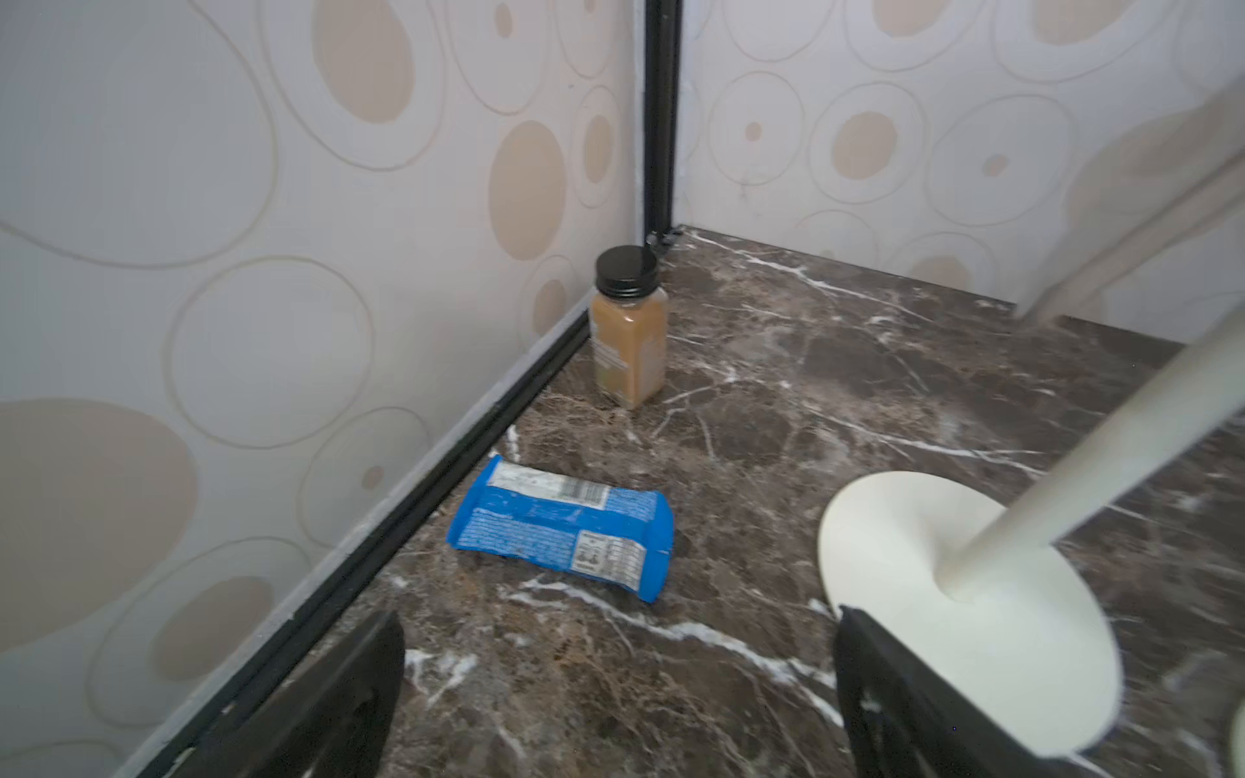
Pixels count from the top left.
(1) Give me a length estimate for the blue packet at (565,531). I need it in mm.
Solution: 134 millimetres
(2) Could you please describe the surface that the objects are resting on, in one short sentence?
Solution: The objects are resting on a dark brown, marble-patterned surface with white veins.
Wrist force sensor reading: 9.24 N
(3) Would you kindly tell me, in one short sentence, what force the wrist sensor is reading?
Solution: The wrist force sensor is reading 9.24 N.
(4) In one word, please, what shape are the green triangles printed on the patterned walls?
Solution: Circles
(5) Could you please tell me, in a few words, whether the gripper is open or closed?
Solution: The gripper is open.
